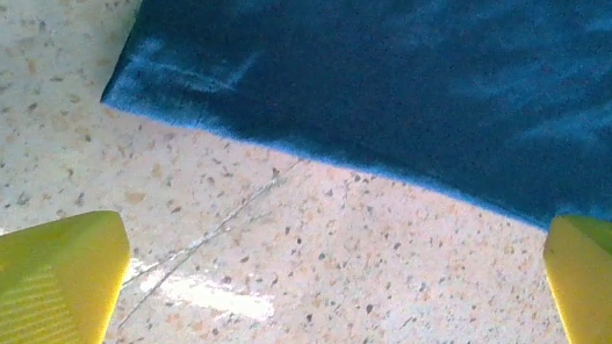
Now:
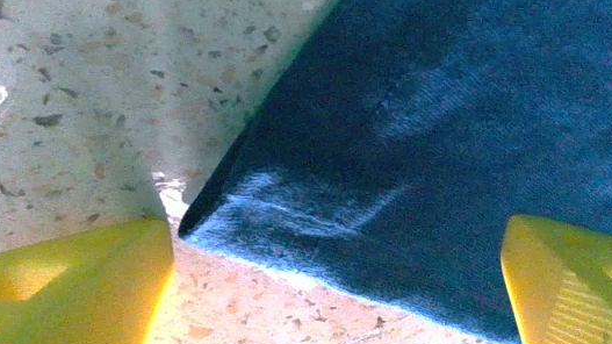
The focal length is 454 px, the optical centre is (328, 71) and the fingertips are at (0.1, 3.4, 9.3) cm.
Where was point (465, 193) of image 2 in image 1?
[308, 52]
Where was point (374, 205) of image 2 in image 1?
[241, 64]
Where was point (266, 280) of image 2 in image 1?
[178, 146]
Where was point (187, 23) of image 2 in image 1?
out of view
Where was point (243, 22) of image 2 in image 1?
out of view
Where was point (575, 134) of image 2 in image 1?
[375, 1]
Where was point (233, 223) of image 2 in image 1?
[139, 81]
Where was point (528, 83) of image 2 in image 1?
out of view
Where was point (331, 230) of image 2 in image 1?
[214, 86]
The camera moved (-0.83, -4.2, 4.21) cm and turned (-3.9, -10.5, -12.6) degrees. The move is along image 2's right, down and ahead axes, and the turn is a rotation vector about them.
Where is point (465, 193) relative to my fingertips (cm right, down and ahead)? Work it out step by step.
Match in image 1: (308, 52)
Lens distortion: small
With the camera's turn undone = (308, 52) rotated by (3.9, 10.5, 12.6) degrees = (399, 26)
Disparity in y = 26 - 193 = -167 px
Pixels from centre = 26 - 71 = -45 px
Depth = (focal length · move down - pixels from centre · move ahead) / disparity = (454 · (-4.2) - (-45) · 4.21) / (-167) = (-1906.8 - (-189.45)) / (-167) = -1717.35 / (-167) = 10.3 cm
Right of the camera = (x - centre x) · depth / focal length = (465 - 328) · 10.3 / 454 = 3.1 cm
Down from the camera = (y - centre y) · depth / focal length = (193 - 71) · 10.3 / 454 = 2.8 cm
Offset = (right, down, depth) - fingertips = (3.1, 2.8, 10.3) - (0.1, 3.4, 9.3) = (3.0, -0.6, 1.0) cm
Between the fingers? maybe
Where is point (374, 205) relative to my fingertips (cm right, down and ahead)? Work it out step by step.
Match in image 1: (241, 64)
Lens distortion: small
With the camera's turn undone = (241, 64) rotated by (3.9, 10.5, 12.6) degrees = (331, 24)
Disparity in y = 24 - 205 = -181 px
Pixels from centre = 24 - 71 = -47 px
Depth = (focal length · move down - pixels from centre · move ahead) / disparity = (454 · (-4.2) - (-47) · 4.21) / (-181) = (-1906.8 - (-197.87)) / (-181) = -1708.93 / (-181) = 9.4 cm
Right of the camera = (x - centre x) · depth / focal length = (374 - 328) · 9.4 / 454 = 1.0 cm
Down from the camera = (y - centre y) · depth / focal length = (205 - 71) · 9.4 / 454 = 2.8 cm
Offset = (right, down, depth) - fingertips = (1.0, 2.8, 9.4) - (0.1, 3.4, 9.3) = (0.9, -0.6, 0.1) cm
Between the fingers? yes
